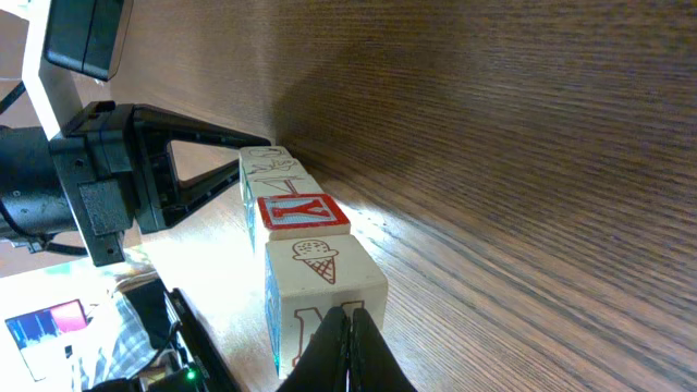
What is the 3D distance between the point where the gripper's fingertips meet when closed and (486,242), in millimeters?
65

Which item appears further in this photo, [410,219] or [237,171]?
[237,171]

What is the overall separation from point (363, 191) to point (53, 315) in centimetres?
255.2

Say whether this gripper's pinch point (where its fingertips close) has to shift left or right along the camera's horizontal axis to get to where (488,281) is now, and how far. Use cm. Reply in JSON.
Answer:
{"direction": "right", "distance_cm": 5.4}

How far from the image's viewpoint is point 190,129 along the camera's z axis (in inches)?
7.76

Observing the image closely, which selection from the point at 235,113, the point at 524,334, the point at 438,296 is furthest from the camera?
the point at 235,113

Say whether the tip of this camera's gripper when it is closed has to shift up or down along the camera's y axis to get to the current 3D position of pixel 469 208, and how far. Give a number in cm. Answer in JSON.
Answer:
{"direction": "up", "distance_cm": 3.0}

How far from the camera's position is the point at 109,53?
0.16 metres

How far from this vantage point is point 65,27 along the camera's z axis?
150 millimetres

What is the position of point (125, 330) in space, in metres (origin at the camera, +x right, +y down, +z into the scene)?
(-0.893, 0.550, 1.423)

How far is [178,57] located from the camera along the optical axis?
14.39 inches

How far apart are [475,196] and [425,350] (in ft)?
0.27

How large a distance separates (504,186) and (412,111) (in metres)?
0.05

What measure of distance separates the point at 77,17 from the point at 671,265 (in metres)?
0.23

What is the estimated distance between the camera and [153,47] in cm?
43.3

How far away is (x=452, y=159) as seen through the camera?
0.439ft

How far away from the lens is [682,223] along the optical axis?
0.09 meters

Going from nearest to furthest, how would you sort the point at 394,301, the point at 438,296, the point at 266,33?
the point at 438,296
the point at 394,301
the point at 266,33

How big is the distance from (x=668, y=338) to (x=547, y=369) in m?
0.04

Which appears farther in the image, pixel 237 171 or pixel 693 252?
pixel 237 171

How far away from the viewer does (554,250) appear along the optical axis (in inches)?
4.37

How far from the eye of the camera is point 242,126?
0.900 ft

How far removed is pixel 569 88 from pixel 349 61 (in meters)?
0.10

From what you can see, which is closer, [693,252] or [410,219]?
[693,252]

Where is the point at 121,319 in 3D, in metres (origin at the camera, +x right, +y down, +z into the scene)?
(-0.923, 0.513, 1.443)

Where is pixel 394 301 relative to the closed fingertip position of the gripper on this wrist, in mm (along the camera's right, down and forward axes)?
(25, 18, 80)

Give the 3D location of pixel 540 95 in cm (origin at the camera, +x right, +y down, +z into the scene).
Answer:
(5.9, -3.0, 10.5)
